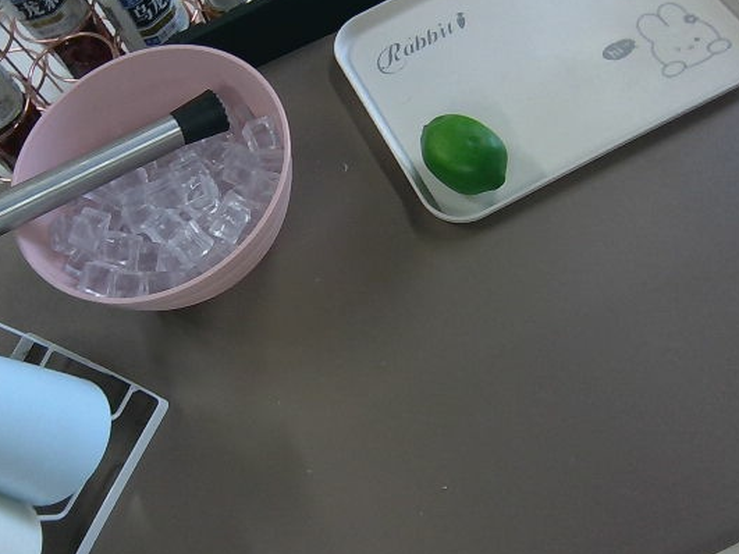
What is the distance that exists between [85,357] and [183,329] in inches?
3.00

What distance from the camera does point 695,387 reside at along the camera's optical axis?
0.415m

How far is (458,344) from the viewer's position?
0.444 meters

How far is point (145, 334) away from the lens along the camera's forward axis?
475mm

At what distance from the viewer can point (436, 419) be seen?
0.427 m

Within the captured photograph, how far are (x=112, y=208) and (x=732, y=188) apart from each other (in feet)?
1.420

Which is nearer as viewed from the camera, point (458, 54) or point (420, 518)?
point (420, 518)

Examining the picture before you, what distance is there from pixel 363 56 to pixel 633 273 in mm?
276

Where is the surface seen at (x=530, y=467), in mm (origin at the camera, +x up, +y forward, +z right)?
(-119, 409, 101)

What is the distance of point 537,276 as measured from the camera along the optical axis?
0.455 metres

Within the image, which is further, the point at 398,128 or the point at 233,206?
the point at 398,128

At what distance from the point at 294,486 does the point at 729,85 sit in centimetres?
42.3

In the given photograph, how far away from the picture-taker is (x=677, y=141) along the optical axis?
480mm

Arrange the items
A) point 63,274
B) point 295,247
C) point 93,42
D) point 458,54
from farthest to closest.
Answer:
point 93,42 > point 458,54 > point 295,247 > point 63,274

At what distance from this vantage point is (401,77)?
0.529 m

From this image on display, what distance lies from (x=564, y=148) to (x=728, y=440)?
22.5cm

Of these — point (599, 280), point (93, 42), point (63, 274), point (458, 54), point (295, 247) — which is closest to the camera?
point (63, 274)

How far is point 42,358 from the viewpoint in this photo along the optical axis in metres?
0.470

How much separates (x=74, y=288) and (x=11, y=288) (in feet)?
0.469

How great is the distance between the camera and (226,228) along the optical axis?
0.418 metres

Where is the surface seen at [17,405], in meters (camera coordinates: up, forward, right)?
(-0.065, 0.322, -0.179)

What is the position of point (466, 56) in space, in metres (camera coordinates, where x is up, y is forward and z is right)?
(0.179, 0.529, 0.079)

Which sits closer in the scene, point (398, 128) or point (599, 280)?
point (599, 280)
